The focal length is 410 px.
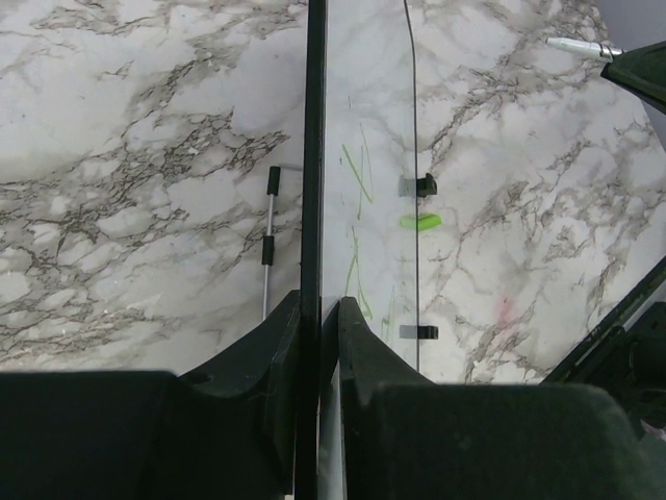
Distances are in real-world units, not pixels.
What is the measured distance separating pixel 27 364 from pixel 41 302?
4.5cm

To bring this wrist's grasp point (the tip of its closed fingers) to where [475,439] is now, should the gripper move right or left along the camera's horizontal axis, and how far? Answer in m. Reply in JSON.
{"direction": "right", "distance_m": 0.017}

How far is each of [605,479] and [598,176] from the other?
0.648m

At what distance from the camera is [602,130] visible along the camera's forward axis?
0.578m

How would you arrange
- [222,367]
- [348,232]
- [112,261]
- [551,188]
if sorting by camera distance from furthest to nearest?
[551,188] > [112,261] > [348,232] > [222,367]

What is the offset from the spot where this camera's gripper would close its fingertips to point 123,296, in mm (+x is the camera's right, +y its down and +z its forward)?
(-163, 14, 173)

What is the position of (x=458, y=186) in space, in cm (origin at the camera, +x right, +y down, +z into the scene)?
(14.0, -7.8, 46.5)

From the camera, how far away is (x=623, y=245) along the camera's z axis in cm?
56.4

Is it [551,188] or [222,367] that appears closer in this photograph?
[222,367]

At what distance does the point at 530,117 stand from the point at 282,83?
12.99 inches

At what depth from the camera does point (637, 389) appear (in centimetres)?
51.7

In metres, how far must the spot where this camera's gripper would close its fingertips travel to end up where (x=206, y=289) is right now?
0.224

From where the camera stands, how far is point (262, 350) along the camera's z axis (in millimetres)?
93

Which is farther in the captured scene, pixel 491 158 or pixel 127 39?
pixel 491 158

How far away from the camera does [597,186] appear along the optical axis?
558 millimetres

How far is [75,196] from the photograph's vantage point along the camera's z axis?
318 millimetres

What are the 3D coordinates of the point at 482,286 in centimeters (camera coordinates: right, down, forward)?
(16.6, 3.6, 46.0)

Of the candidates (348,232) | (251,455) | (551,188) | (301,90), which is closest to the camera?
(251,455)

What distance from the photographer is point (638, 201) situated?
1.930ft

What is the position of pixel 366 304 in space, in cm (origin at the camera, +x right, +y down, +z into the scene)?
(1.4, 2.3, 19.0)

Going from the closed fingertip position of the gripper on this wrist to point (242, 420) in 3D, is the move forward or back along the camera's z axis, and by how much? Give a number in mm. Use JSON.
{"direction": "back", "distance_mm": 93}

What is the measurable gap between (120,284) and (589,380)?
536 millimetres

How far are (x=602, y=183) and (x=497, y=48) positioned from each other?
23.7 centimetres

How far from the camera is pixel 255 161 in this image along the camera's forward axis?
377 mm

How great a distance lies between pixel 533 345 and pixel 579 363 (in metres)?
0.079

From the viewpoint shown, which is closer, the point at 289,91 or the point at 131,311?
the point at 131,311

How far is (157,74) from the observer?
0.354 metres
